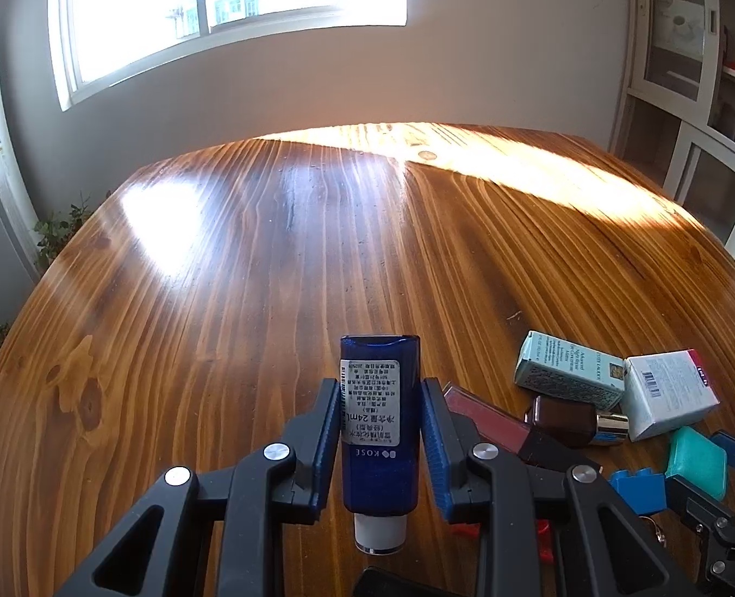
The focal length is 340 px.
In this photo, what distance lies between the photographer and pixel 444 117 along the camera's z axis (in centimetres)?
101.6

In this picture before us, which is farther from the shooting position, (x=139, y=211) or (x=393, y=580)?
(x=139, y=211)

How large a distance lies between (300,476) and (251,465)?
1.2 cm

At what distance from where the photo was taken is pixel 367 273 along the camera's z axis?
247 mm

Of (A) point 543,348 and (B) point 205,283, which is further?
(B) point 205,283

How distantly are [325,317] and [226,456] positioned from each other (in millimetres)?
107

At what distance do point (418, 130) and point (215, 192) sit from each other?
35.4 centimetres

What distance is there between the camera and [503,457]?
0.236 feet

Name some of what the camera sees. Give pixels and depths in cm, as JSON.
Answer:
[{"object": "blue bottle", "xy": [381, 418], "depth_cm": 10.2}]

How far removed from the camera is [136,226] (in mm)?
335

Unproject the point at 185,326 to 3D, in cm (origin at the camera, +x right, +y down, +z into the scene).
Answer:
(-13.1, 2.0, 21.5)

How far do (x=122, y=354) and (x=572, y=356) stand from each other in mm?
296

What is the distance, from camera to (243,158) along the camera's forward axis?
1.503ft

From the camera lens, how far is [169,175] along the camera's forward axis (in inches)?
17.92

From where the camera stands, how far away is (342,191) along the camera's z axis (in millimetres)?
348

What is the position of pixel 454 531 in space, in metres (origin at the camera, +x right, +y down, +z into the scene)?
(0.038, 0.104, 0.118)

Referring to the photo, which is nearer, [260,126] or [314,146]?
[314,146]

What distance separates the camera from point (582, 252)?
0.854 ft
